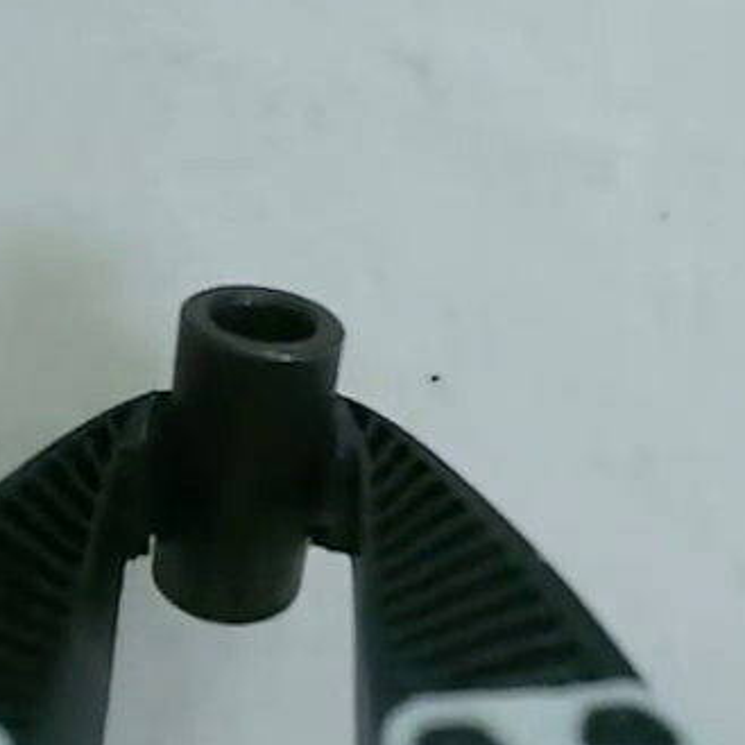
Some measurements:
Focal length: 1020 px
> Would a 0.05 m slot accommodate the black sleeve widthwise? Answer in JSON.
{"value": true}
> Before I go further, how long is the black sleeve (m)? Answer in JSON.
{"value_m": 0.041}
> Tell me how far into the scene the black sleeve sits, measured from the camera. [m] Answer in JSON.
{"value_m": 0.113}
